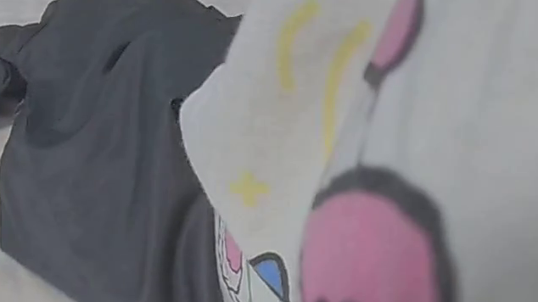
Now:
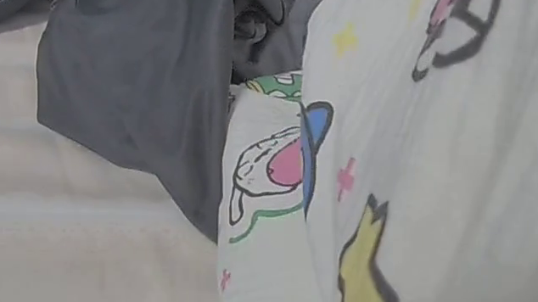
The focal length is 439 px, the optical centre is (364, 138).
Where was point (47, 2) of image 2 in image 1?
[13, 103]
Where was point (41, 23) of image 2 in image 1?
[5, 128]
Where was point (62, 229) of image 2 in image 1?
out of view
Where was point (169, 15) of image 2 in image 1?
[122, 145]
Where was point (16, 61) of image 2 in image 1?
out of view
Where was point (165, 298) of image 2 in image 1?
out of view
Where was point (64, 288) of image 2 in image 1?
out of view
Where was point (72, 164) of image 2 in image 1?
out of view
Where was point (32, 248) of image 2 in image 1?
out of view
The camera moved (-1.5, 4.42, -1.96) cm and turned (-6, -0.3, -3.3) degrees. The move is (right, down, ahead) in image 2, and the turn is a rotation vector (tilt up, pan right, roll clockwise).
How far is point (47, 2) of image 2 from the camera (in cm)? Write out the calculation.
Match in image 1: (13, 103)
Lens distortion: too large to triangulate
Depth by eye: about 33.6 cm
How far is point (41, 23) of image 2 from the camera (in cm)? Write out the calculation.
Match in image 1: (5, 128)
Lens distortion: too large to triangulate
Depth by eye: about 33.7 cm
